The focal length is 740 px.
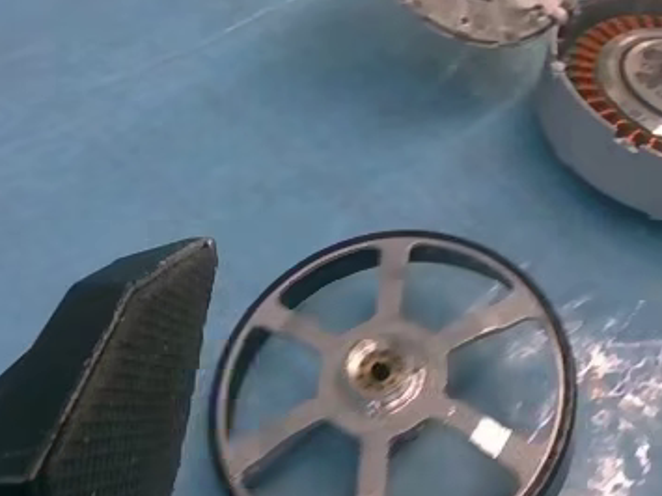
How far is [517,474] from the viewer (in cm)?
16.3

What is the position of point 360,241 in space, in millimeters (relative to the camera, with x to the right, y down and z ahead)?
(8, -2, 191)

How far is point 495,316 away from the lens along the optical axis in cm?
16.9

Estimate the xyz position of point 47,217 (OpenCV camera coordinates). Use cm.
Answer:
(-8.3, -0.9, 22.1)

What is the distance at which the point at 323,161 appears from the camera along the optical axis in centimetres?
23.6

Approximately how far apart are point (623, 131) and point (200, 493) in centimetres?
15.5

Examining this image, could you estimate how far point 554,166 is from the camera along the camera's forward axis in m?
0.236

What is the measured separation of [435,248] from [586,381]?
2.15 inches

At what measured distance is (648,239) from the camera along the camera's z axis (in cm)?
21.7

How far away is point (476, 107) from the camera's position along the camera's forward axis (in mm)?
254

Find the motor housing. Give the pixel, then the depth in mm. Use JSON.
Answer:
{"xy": [603, 142], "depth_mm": 211}

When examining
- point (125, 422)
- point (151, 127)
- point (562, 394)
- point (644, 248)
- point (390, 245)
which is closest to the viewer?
point (125, 422)

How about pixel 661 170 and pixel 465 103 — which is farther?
pixel 465 103

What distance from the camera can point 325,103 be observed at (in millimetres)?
252

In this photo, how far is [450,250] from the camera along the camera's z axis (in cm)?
18.4

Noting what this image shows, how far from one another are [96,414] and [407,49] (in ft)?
0.738

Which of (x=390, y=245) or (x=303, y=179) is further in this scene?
(x=303, y=179)
